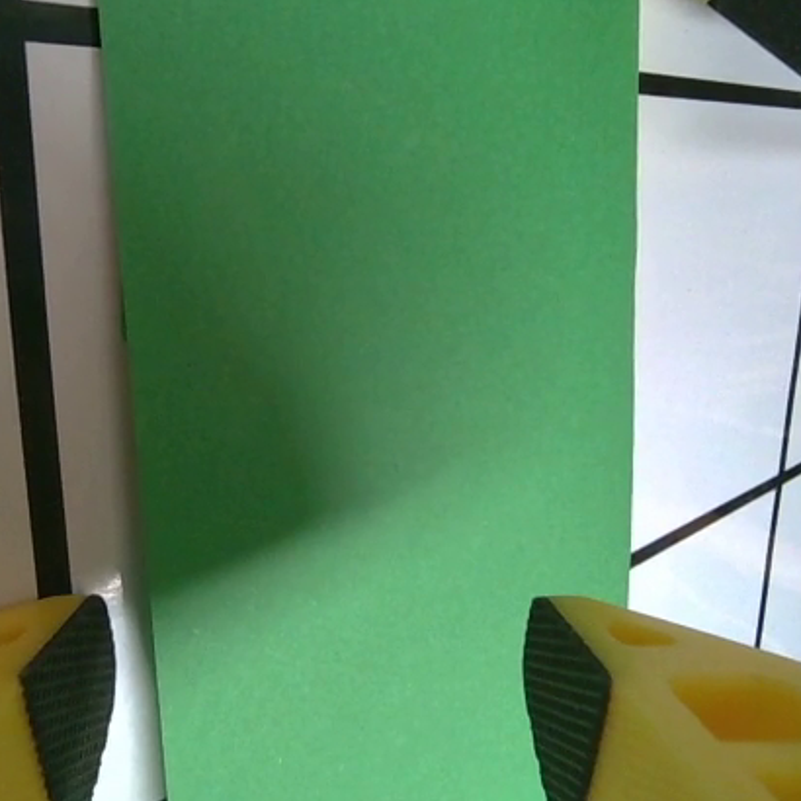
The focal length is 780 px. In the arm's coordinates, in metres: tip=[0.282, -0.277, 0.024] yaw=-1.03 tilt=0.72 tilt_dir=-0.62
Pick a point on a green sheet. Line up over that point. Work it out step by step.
Green sheet: at (374, 71)
Spot straight below the gripper: (244, 579)
Gap right in the image ≈ 0.021 m
Gap up in the image ≈ 0.068 m
Image right, in the arm's axes = (cos(yaw), sin(yaw)) = (cos(-1.03), sin(-1.03)) = (0.515, -0.857)
Image up, in the arm's axes = (-sin(yaw), cos(yaw)) = (0.857, 0.515)
Move = gap right × image right + gap up × image up = 0.021 × (0.515, -0.857) + 0.068 × (0.857, 0.515) = (0.069, 0.017) m
Target = tip + move = (0.282, -0.277) + (0.069, 0.017) = (0.351, -0.260) m
Length of the move = √(0.069² + 0.017²) = 0.071 m
Lined up to begin with (within 0.02 m)? 0.071 ≥ 0.02, so no
